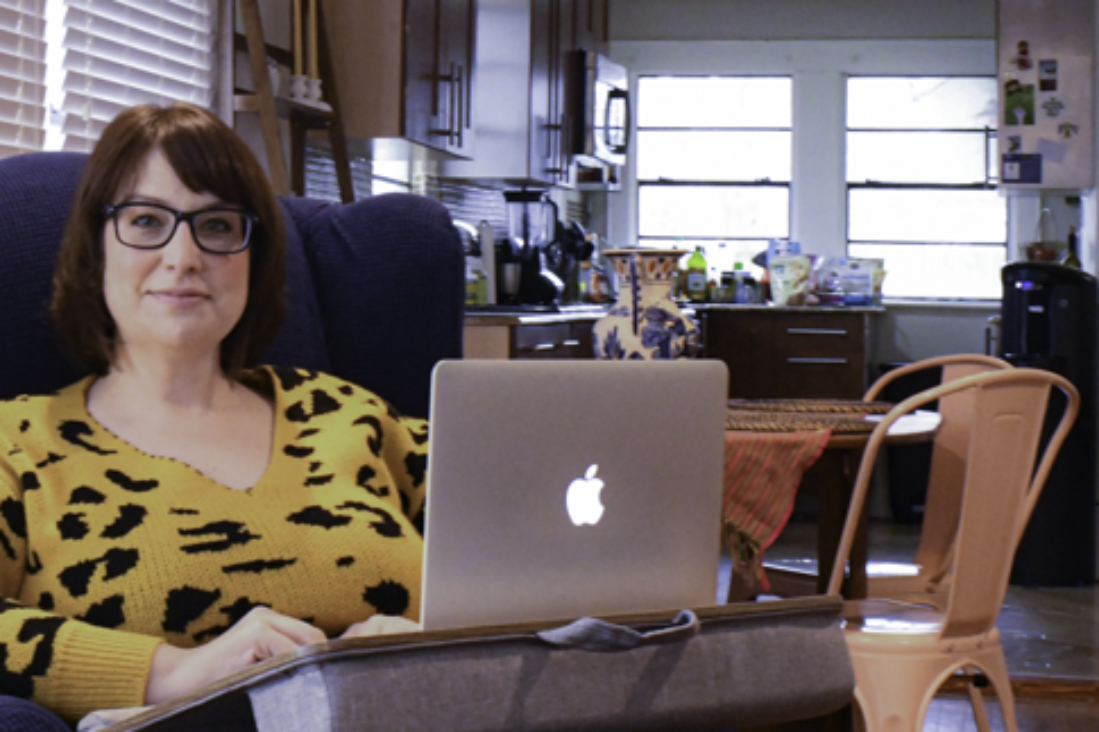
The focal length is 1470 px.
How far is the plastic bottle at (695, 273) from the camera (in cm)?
698.4
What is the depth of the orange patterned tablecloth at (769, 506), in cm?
256.1
